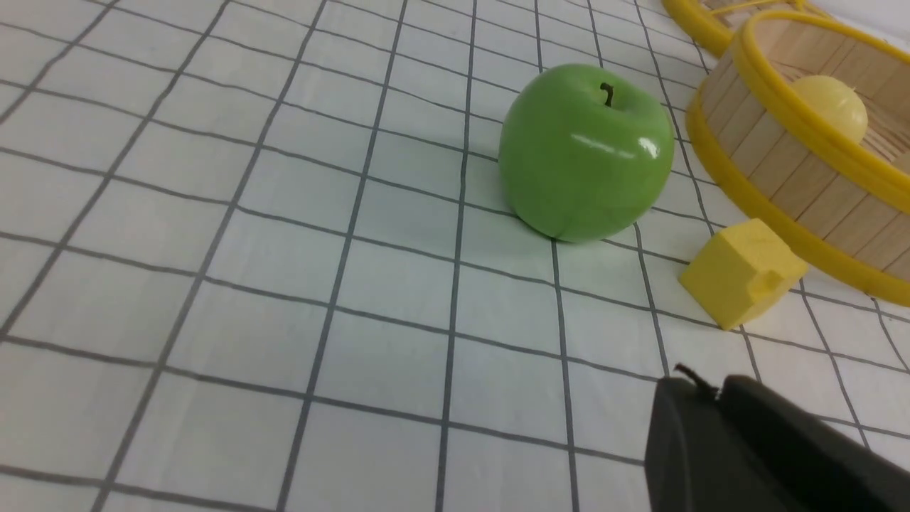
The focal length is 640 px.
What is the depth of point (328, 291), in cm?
24.8
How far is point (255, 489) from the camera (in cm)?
19.0
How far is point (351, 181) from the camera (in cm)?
29.4
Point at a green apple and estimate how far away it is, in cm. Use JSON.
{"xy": [586, 143], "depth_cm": 26.5}
